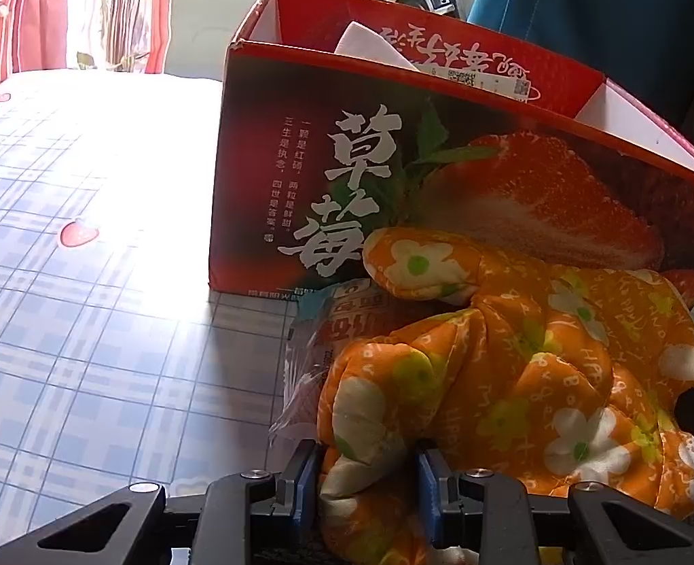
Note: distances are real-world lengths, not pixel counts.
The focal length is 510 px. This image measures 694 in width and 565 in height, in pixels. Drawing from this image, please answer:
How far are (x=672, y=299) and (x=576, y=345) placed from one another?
8.8 centimetres

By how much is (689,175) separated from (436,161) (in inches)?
5.47

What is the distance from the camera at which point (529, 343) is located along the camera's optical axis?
0.532 ft

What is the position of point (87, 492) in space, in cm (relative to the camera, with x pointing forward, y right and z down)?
(16.2, -9.9, 7.6)

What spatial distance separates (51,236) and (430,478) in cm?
25.6

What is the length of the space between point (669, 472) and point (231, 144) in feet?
0.707

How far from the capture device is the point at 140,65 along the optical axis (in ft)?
2.751

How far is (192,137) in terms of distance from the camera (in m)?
0.389

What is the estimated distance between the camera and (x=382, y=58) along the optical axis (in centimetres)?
25.7

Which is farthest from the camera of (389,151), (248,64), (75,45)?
(75,45)

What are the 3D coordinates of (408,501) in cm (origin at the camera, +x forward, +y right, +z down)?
(14.0, 1.8, 6.4)

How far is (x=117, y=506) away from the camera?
80 mm

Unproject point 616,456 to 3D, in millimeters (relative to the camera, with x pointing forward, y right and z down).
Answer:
(145, 90, 56)

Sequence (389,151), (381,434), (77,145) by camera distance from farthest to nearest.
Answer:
(77,145)
(389,151)
(381,434)

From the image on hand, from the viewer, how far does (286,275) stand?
0.825ft

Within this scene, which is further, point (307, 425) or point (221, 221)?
point (221, 221)

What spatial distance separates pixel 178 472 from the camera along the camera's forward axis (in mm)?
178

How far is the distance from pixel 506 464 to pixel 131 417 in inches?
5.78

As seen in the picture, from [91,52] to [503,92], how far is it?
616 mm

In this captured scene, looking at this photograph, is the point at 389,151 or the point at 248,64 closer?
the point at 248,64

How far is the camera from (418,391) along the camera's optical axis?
0.466 feet

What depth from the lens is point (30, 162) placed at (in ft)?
1.043

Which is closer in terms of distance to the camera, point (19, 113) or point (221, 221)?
point (221, 221)
